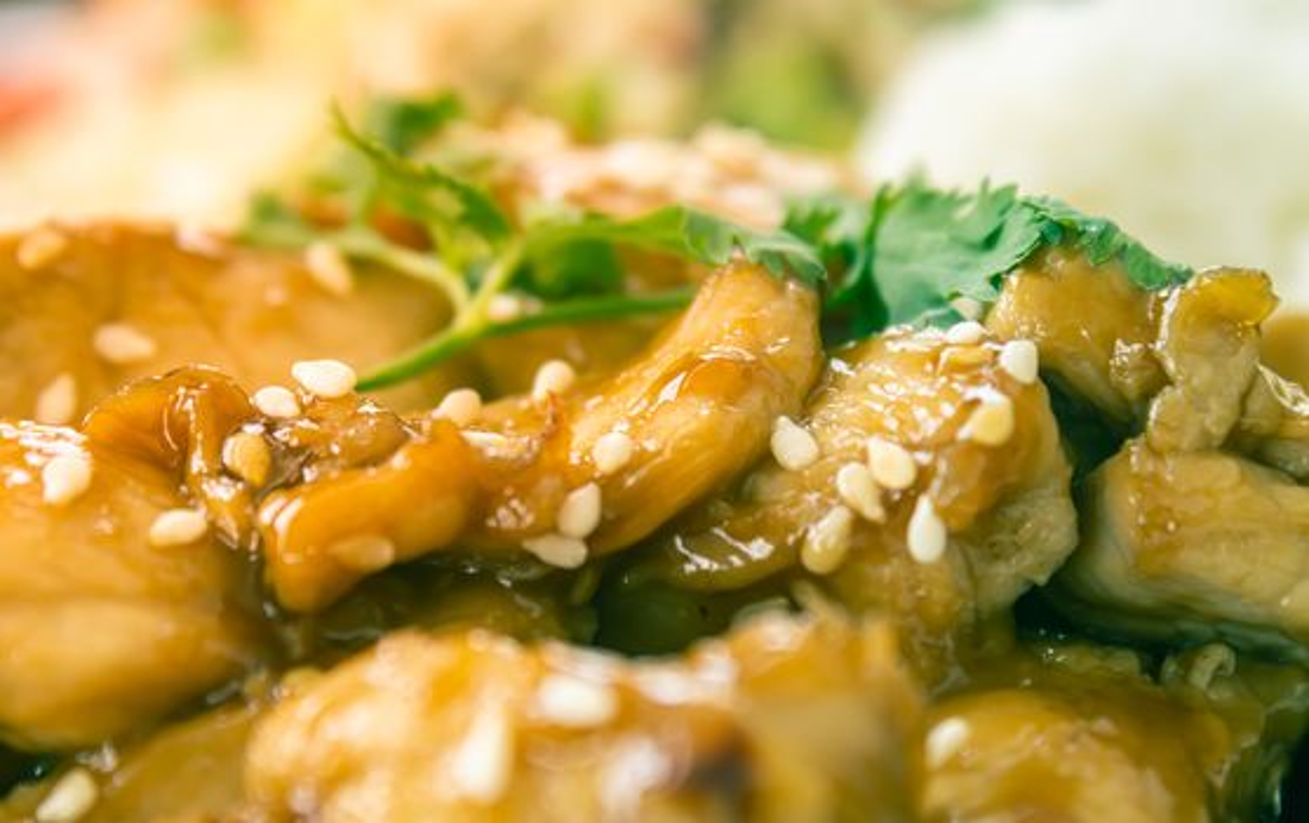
the meat slice @ <896, 494> to the white sesame seed @ <485, 755> straight line: 2.5 centimeters
direct distance the chicken chunk @ <555, 450>–the cilantro leaf @ <685, 241>: 2.0 centimeters
the green vegetable garnish @ <583, 250> estimated length: 5.1 centimeters
camera-to-meat slice @ <896, 494> distance: 10.7 centimeters
shallower of the white sesame seed @ <485, 755> and the green vegetable garnish @ <583, 250>: the white sesame seed
